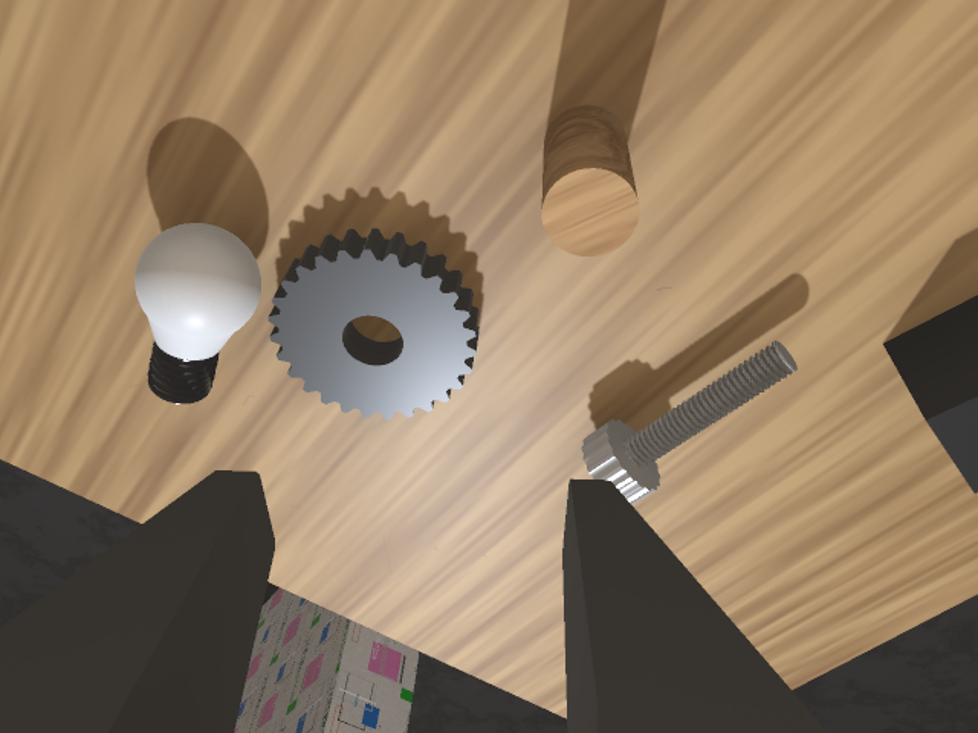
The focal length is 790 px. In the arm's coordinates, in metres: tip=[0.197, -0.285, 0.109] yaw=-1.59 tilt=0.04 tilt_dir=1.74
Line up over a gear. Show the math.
Gear: pixel (390, 293)
Spot straight below the gripper: (485, 137)
Gap right in the picture ~ -0.023 m
Gap up in the picture ~ -0.037 m
Picture right, in the arm's axes = (cos(yaw), sin(yaw)) = (cos(-1.59), sin(-1.59)) = (-0.019, -1.000)
Picture up, in the arm's axes = (-sin(yaw), cos(yaw)) = (1.000, -0.019)
Move = gap right * picture right + gap up * picture up = -0.023 * (-0.019, -1.000) + (-0.037) * (1.000, -0.019) = (-0.037, 0.024) m
Target = tip + move = (0.197, -0.285) + (-0.037, 0.024) = (0.160, -0.261) m
Distance to move = sqrt((-0.037)**2 + 0.024**2) = 0.044 m
Lined up already (within 0.02 m)? 0.044 >= 0.02, so no
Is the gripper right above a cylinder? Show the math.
Cylinder: pixel (587, 182)
Spot straight below the gripper: (485, 137)
Gap right in the picture ~ 0.022 m
Gap up in the picture ~ 0.005 m (measured parallel to the ground, though from here the point appears below the landing spot)
Picture right, in the arm's axes = (cos(yaw), sin(yaw)) = (cos(-1.59), sin(-1.59)) = (-0.019, -1.000)
Picture up, in the arm's axes = (-sin(yaw), cos(yaw)) = (1.000, -0.019)
Move = gap right * picture right + gap up * picture up = 0.022 * (-0.019, -1.000) + 0.005 * (1.000, -0.019) = (0.005, -0.022) m
Target = tip + move = (0.197, -0.285) + (0.005, -0.022) = (0.202, -0.307) m
Distance to move = sqrt(0.005**2 + (-0.022)**2) = 0.023 m
Lined up (within 0.02 m)? 0.023 >= 0.02, so no
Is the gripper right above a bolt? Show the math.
Bolt: pixel (637, 451)
Spot straight below the gripper: (485, 137)
Gap right in the picture ~ 0.045 m
Gap up in the picture ~ -0.084 m
Picture right, in the arm's axes = (cos(yaw), sin(yaw)) = (cos(-1.59), sin(-1.59)) = (-0.019, -1.000)
Picture up, in the arm's axes = (-sin(yaw), cos(yaw)) = (1.000, -0.019)
Move = gap right * picture right + gap up * picture up = 0.045 * (-0.019, -1.000) + (-0.084) * (1.000, -0.019) = (-0.085, -0.043) m
Target = tip + move = (0.197, -0.285) + (-0.085, -0.043) = (0.112, -0.328) m
Distance to move = sqrt((-0.085)**2 + (-0.043)**2) = 0.095 m
Lined up (within 0.02 m)? 0.095 >= 0.02, so no
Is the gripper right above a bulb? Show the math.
Bulb: pixel (193, 304)
Spot straight below the gripper: (485, 137)
Gap right in the picture ~ -0.066 m
Gap up in the picture ~ -0.032 m
Picture right, in the arm's axes = (cos(yaw), sin(yaw)) = (cos(-1.59), sin(-1.59)) = (-0.019, -1.000)
Picture up, in the arm's axes = (-sin(yaw), cos(yaw)) = (1.000, -0.019)
Move = gap right * picture right + gap up * picture up = -0.066 * (-0.019, -1.000) + (-0.032) * (1.000, -0.019) = (-0.031, 0.067) m
Target = tip + move = (0.197, -0.285) + (-0.031, 0.067) = (0.166, -0.218) m
Distance to move = sqrt((-0.031)**2 + 0.067**2) = 0.074 m
Lined up (within 0.02 m)? 0.074 >= 0.02, so no
